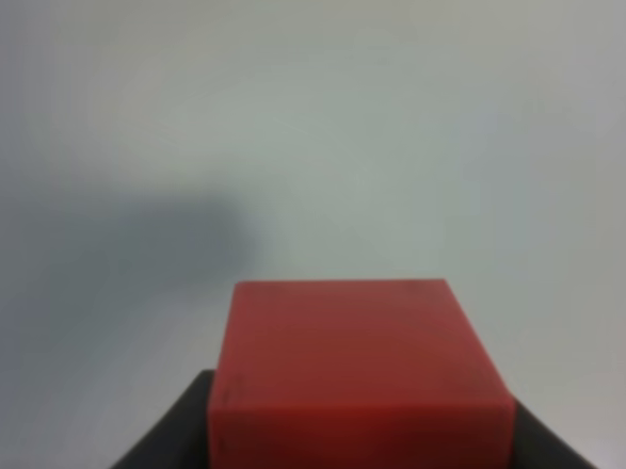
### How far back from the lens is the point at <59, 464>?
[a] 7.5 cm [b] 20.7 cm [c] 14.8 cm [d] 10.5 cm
[b] 20.7 cm

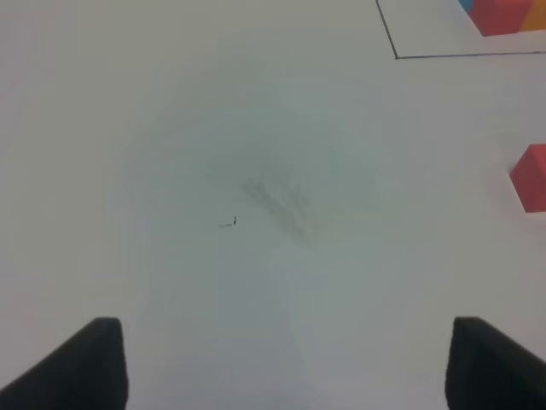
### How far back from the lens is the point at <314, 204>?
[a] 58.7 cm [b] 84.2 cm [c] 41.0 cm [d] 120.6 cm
[c] 41.0 cm

